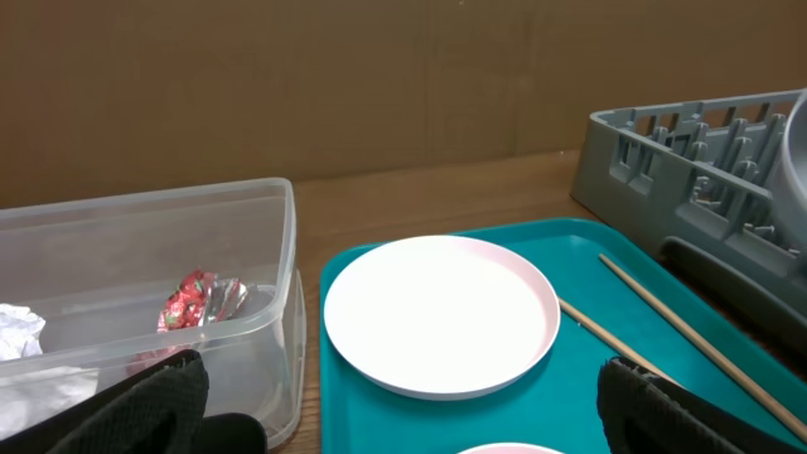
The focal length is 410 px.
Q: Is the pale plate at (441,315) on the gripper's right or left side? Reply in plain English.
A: Right.
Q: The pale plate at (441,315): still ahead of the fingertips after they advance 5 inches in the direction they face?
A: Yep
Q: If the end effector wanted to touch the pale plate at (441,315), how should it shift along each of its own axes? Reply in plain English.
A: It's 1.2 inches to the right, 5.5 inches down and 7.9 inches forward.
